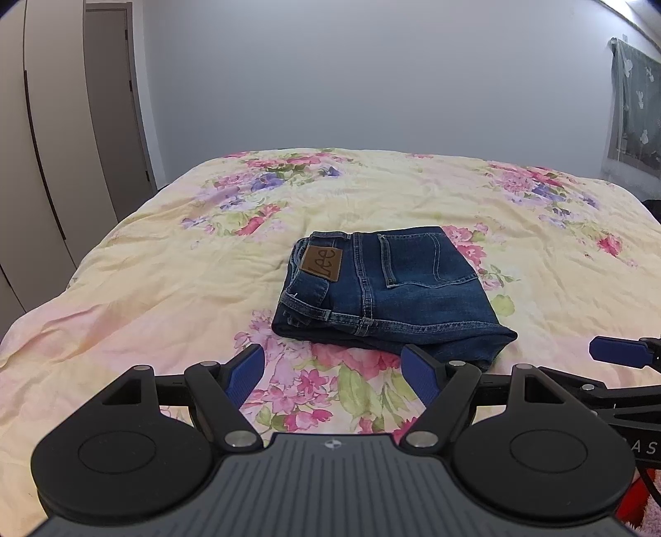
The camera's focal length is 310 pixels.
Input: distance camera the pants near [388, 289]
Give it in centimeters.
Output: 33.6 cm.
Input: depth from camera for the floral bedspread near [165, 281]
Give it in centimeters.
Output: 41.1 cm.
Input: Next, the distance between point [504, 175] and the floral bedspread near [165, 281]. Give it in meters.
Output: 0.917 m.
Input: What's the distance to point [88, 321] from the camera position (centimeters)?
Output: 31.0 cm.
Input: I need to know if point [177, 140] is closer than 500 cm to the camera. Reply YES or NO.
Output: YES.
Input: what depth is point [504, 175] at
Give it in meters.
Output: 0.797 m.
